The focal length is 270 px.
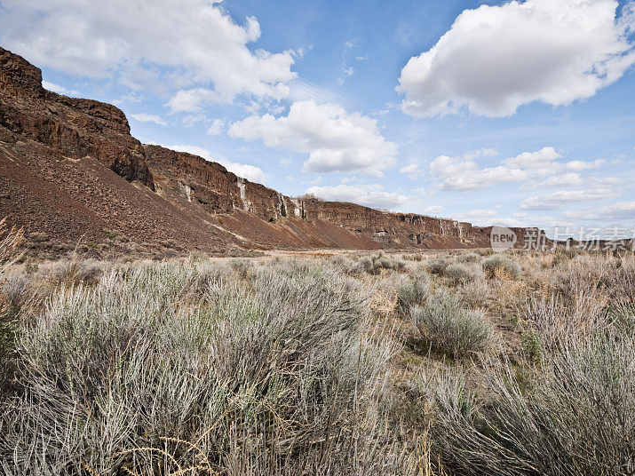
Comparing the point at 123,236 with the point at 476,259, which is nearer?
the point at 476,259

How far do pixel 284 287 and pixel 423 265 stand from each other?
9.97m

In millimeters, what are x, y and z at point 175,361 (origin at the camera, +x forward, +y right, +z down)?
(1554, -790, 698)

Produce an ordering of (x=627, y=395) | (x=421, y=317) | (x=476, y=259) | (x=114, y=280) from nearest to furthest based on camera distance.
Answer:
1. (x=627, y=395)
2. (x=114, y=280)
3. (x=421, y=317)
4. (x=476, y=259)

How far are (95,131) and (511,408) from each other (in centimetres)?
4393

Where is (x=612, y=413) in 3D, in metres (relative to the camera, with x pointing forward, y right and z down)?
(1.20, 1.41, 0.84)

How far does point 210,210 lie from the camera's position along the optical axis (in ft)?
141

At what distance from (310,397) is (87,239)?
2273cm

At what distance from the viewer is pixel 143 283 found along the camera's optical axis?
329cm

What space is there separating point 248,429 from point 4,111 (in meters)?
35.4

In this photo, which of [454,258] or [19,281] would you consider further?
[454,258]

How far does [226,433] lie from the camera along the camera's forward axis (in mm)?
1225

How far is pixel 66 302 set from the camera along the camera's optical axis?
2.37 m

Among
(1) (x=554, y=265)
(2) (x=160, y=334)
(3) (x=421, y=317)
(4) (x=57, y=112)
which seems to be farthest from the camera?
(4) (x=57, y=112)

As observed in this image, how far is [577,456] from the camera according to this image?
120 cm

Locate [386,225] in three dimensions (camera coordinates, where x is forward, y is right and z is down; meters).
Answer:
(78.84, 20.98, -3.76)

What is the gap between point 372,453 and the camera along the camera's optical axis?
45.9 inches

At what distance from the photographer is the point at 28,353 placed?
77.5 inches

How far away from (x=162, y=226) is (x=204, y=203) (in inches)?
670

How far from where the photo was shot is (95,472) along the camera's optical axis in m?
1.09

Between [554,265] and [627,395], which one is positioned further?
[554,265]

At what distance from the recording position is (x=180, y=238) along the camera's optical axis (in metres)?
26.5

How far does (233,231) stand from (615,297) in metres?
41.2
